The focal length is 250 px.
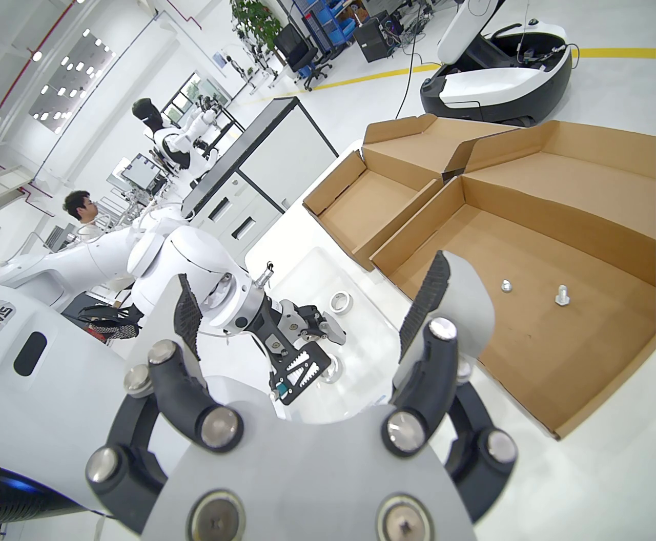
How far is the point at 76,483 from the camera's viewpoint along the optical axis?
28.1cm

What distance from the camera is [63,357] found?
1.056ft

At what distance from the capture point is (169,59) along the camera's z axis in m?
4.729

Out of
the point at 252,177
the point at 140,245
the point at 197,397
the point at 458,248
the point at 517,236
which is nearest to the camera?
the point at 197,397

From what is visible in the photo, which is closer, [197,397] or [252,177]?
[197,397]

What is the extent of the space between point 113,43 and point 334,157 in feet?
21.341

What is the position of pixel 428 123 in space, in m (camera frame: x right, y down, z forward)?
(0.336, -0.418, 0.709)

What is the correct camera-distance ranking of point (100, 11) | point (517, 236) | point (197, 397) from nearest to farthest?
point (197, 397), point (517, 236), point (100, 11)

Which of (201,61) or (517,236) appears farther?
(201,61)

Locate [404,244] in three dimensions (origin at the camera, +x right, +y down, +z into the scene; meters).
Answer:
(0.160, -0.034, 0.446)

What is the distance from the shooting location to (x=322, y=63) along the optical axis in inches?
164.50

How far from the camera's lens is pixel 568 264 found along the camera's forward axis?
30.2 cm

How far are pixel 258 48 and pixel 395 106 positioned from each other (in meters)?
3.299

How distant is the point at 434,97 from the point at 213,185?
4.445 ft

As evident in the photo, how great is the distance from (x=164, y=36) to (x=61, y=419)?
6.874m

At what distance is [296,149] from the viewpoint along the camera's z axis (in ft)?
3.230

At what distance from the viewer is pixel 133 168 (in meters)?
5.000

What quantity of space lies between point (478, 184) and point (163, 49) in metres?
6.794

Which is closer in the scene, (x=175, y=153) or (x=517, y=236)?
(x=517, y=236)

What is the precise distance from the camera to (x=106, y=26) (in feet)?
13.886

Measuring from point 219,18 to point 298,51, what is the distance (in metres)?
2.297

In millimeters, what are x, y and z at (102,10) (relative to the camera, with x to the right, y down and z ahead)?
(-4021, -4815, 4079)

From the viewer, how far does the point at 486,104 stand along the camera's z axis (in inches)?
45.95
